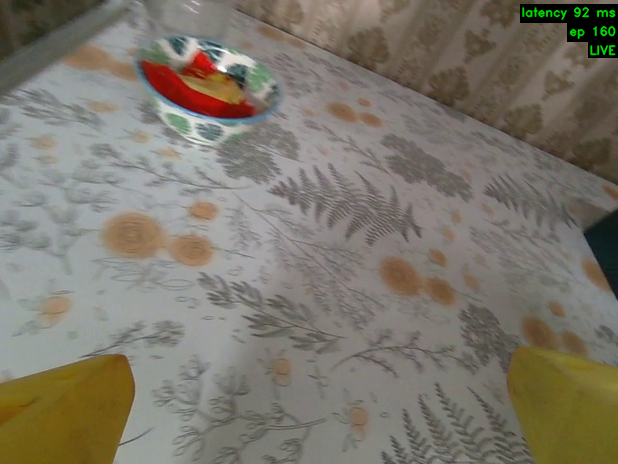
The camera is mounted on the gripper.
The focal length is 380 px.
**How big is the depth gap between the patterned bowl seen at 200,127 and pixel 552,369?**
222 mm.

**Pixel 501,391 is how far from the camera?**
292 mm.

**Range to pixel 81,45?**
374 mm.

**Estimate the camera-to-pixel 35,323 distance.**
208 mm.

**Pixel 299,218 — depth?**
331 mm.

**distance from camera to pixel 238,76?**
367 mm.

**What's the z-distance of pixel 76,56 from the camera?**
359 mm.

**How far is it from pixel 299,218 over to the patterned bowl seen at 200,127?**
111 mm.

